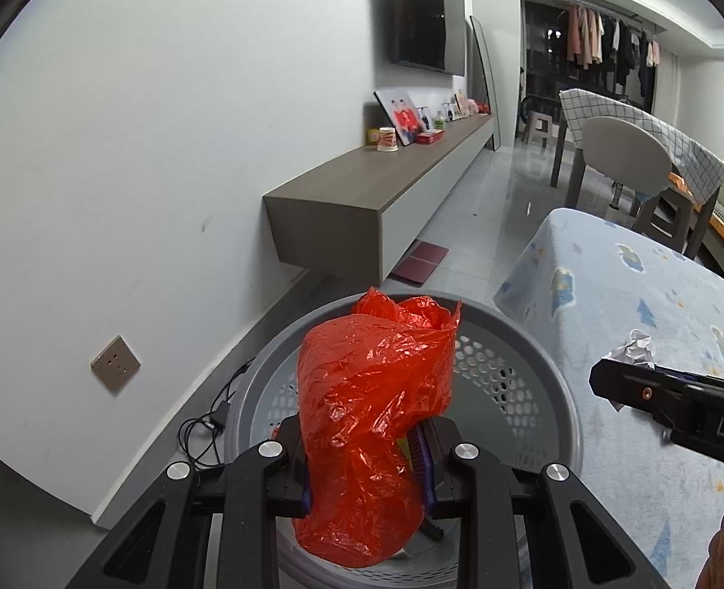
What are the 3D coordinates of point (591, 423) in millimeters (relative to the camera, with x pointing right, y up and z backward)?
(190, -103, -184)

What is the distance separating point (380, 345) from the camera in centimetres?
9.6

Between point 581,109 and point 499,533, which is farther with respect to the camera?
point 581,109

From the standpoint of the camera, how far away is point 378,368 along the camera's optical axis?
0.288ft

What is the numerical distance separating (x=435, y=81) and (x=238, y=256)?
173.3 centimetres

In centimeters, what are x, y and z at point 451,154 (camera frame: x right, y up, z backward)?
(34.1, 54.3, -106.5)

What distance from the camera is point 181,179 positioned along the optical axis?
1.639 ft

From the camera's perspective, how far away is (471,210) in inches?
58.25

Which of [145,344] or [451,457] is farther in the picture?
[145,344]

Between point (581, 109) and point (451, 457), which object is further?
point (581, 109)

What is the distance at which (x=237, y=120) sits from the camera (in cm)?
56.6

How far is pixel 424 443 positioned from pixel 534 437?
200 millimetres

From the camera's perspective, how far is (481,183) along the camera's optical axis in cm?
184.3

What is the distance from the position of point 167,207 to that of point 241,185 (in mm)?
199

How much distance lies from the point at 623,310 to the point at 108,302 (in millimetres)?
794

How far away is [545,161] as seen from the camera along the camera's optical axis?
2544 millimetres

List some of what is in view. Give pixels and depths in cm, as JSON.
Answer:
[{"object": "crumpled red plastic bag", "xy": [373, 421], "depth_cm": 8.2}, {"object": "grey perforated basket", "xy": [543, 376], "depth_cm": 21.2}]

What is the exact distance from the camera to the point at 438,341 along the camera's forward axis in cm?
9.8
